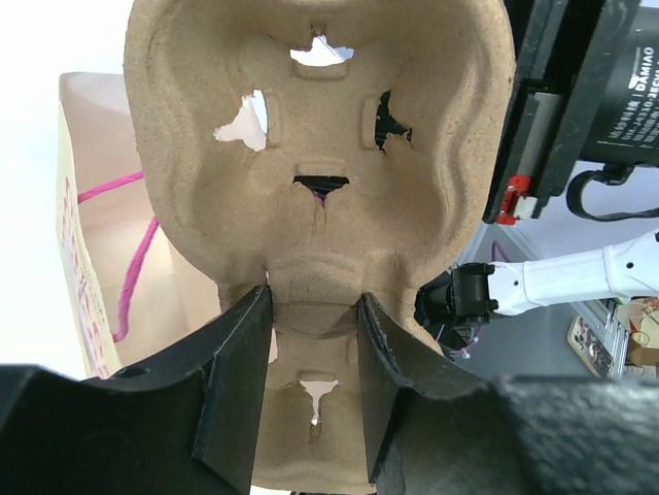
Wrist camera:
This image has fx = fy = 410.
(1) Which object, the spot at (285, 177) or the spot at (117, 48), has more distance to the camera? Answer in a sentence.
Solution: The spot at (117, 48) is the farther one.
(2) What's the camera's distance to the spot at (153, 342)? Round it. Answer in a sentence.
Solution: It's roughly 18 inches from the lens.
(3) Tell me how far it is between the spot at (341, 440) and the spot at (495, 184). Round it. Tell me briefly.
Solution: Estimated: 5 inches.
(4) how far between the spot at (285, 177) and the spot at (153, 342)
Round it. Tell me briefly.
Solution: Around 15 inches, point to point.
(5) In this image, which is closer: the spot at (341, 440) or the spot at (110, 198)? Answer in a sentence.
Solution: The spot at (341, 440) is closer.
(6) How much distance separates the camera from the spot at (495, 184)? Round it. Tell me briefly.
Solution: 6 inches from the camera.
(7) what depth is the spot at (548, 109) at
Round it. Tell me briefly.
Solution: Approximately 5 inches.
